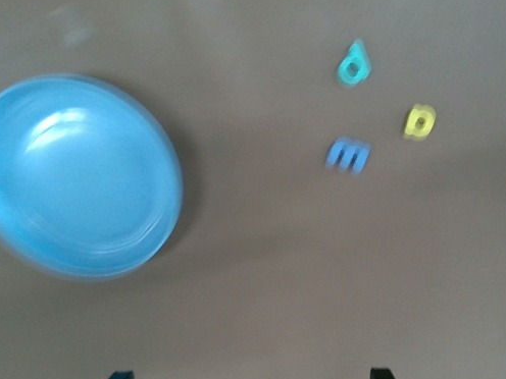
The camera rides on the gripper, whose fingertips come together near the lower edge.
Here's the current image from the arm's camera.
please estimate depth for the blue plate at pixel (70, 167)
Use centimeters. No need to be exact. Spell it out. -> Thirty-nine centimetres.
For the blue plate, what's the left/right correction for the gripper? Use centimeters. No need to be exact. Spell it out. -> Twenty centimetres to the left.
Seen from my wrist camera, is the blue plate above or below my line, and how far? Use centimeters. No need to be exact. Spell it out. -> Ten centimetres up.
